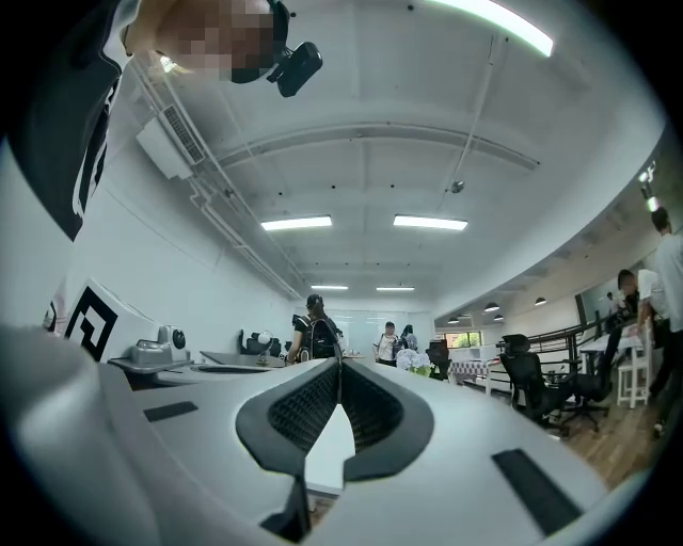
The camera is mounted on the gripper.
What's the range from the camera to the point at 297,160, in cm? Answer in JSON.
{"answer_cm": 223.8}
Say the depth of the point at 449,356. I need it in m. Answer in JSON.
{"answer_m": 2.902}
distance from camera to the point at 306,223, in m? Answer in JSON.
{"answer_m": 2.470}
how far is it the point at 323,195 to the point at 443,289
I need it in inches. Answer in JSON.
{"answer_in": 191.9}
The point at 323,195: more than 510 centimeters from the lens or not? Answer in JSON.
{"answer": false}
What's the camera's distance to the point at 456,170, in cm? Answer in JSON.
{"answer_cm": 156.2}
